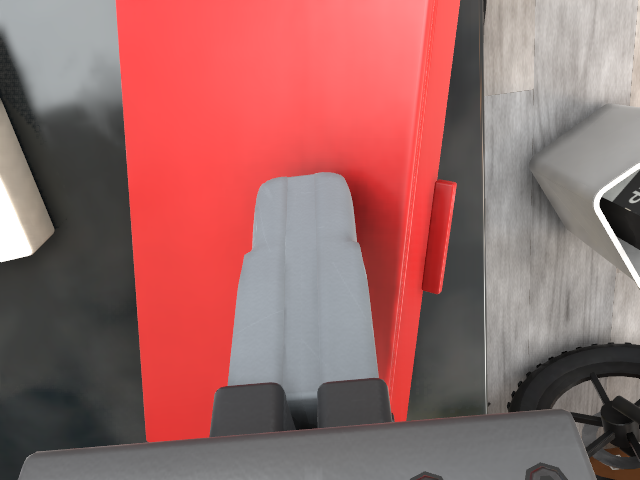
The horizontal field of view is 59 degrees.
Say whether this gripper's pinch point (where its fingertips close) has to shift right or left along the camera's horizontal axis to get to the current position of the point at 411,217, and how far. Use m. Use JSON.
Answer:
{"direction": "right", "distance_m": 0.024}

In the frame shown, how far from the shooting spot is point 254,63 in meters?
0.135

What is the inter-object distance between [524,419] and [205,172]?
11.0 cm

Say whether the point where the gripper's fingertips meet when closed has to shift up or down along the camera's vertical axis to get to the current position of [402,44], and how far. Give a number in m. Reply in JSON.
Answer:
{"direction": "up", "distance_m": 0.032}

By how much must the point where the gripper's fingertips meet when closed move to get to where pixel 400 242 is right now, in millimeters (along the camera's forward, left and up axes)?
(-1, -22, -9)

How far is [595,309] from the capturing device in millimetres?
1165

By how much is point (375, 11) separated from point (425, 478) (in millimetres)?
92

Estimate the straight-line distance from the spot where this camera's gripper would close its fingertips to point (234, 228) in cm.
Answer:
3.1

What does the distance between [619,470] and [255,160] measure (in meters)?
1.394

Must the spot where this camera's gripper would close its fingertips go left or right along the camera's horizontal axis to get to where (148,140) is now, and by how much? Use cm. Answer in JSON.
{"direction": "left", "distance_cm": 4.6}

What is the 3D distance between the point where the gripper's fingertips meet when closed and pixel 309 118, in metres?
0.020

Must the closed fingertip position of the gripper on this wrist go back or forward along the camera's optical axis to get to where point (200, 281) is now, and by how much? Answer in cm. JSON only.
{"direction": "forward", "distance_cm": 3.6}

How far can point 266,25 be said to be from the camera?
131 millimetres

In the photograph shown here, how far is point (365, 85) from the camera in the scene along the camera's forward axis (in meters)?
0.123

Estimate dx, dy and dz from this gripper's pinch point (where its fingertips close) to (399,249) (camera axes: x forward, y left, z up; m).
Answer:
(0.000, -0.022, -0.011)

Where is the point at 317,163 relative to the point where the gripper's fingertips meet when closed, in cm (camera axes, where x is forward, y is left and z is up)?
(0.4, -0.3, 1.0)

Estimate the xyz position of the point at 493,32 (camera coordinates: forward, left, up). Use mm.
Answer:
(947, -292, 350)

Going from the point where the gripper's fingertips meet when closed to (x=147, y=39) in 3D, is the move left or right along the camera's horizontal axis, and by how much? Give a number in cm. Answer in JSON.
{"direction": "left", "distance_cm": 4.3}

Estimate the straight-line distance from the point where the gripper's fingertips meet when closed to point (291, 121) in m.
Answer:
0.021

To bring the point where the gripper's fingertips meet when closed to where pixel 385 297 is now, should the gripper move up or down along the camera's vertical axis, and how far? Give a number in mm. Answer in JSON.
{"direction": "down", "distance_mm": 23}
